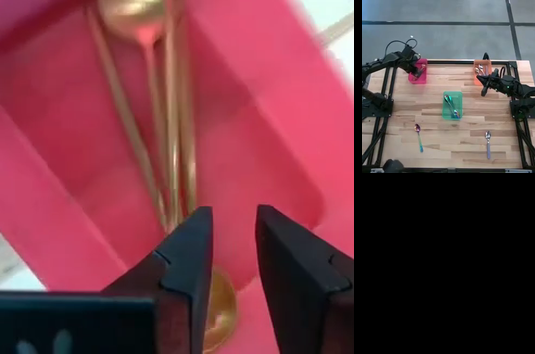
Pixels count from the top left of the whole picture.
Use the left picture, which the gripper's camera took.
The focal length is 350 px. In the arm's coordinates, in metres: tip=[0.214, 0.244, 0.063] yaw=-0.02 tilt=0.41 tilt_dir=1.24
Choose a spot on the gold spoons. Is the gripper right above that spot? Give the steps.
Gold spoons: pixel (155, 105)
Where the gripper would land: (207, 203)
Offset right in the picture ≈ -0.027 m
Offset up in the picture ≈ 0.049 m
Picture right, in the arm's axes = (cos(yaw), sin(yaw)) = (cos(-0.02), sin(-0.02)) = (1.000, -0.020)
Picture up, in the arm's axes = (-sin(yaw), cos(yaw)) = (0.020, 1.000)
Move = offset right · picture right + offset up · picture up = -0.027 · (1.000, -0.020) + 0.049 · (0.020, 1.000) = (-0.026, 0.050) m
New position = tip + move = (0.214, 0.244) + (-0.026, 0.050) = (0.188, 0.294) m
Length of the move = √((-0.026)² + 0.050²) = 0.056 m
Lined up (within 0.02 m)? 0.056 ≥ 0.02, so no
